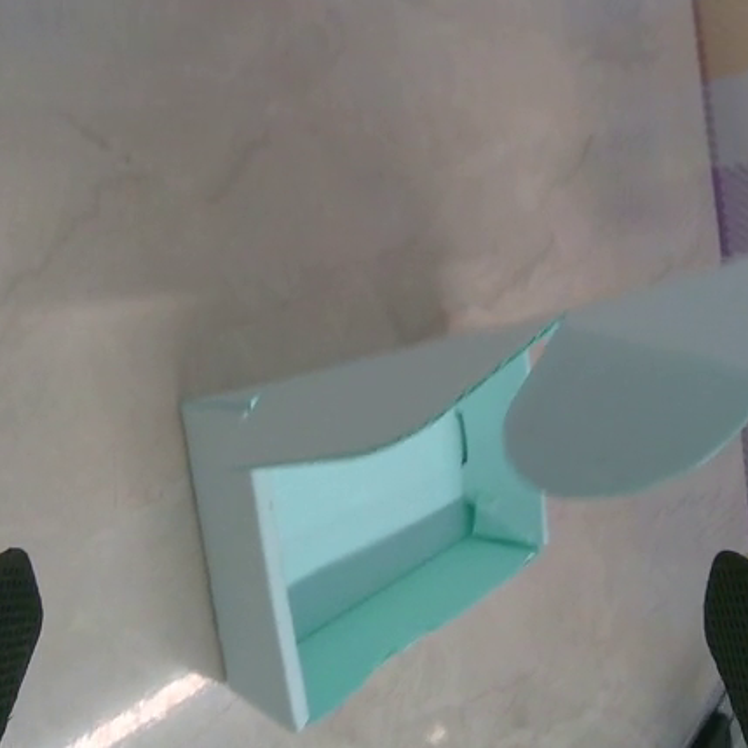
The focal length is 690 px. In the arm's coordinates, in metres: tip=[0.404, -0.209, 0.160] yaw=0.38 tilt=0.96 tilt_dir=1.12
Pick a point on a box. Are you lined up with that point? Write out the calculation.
Box: pixel (377, 513)
Where the gripper would land if it went straight down: (3, 509)
Error right in the picture ≈ 0.149 m
Error up in the picture ≈ -0.015 m
Picture right, in the arm's axes = (cos(yaw), sin(yaw)) = (cos(0.38), sin(0.38)) = (0.929, 0.371)
Picture up, in the arm's axes = (-sin(yaw), cos(yaw)) = (-0.371, 0.929)
Move = error right * picture right + error up * picture up = 0.149 * (0.929, 0.371) + (-0.015) * (-0.371, 0.929) = (0.144, 0.041) m
New position = tip + move = (0.404, -0.209) + (0.144, 0.041) = (0.548, -0.168) m
Distance to move = sqrt(0.144^2 + 0.041^2) = 0.150 m
Lined up (within 0.02 m)? 0.150 >= 0.02, so no
